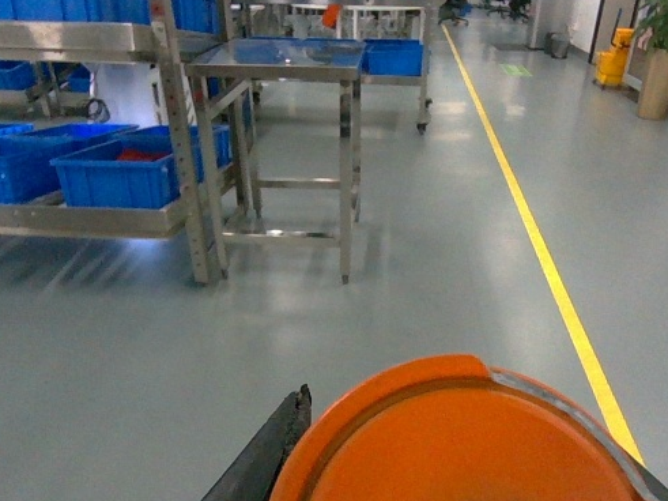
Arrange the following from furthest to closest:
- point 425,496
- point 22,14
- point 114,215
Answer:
1. point 114,215
2. point 22,14
3. point 425,496

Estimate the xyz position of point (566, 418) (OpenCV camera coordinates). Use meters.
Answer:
(0.030, 0.022, 0.069)

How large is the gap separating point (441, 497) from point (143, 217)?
6.134 ft

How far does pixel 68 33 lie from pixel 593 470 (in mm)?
1781

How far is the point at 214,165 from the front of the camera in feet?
6.372

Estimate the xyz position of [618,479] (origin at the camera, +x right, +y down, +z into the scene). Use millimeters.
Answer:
(34, 27, 61)

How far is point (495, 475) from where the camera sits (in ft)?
0.209

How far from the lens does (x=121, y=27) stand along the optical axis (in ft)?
5.051

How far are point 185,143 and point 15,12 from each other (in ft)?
1.802

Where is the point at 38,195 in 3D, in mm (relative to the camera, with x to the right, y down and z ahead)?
(-1052, -194, 2022)

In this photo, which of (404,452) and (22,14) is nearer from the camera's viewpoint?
(404,452)

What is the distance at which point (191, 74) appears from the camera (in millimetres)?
1777

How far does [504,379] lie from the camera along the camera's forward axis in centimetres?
7.0

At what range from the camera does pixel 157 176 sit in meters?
1.792

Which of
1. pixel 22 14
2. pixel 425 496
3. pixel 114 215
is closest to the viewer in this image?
pixel 425 496

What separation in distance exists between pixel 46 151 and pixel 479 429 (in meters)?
2.296

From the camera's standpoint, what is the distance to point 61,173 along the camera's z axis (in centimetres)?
181.9

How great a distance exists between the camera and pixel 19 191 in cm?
192.5

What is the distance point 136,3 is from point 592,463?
1.974 metres

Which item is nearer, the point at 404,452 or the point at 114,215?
the point at 404,452

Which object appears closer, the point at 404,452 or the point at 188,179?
the point at 404,452

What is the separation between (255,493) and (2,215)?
6.884ft

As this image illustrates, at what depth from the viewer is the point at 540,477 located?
6.5 cm
